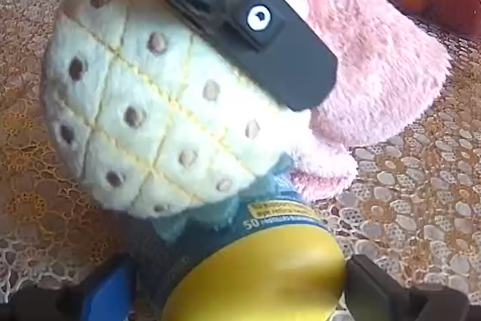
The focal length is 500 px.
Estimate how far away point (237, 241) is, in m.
0.115
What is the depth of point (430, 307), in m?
0.086
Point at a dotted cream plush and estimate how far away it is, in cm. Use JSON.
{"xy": [150, 117], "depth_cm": 9.9}
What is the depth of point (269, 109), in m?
0.110
